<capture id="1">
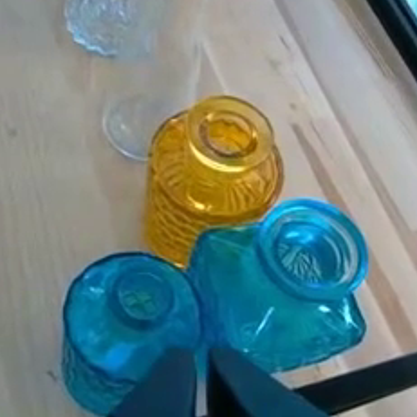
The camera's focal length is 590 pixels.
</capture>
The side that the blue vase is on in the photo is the right.
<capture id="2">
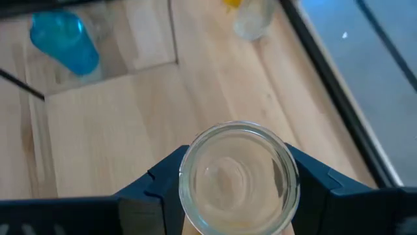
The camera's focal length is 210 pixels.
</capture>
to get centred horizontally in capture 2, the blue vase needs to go right.
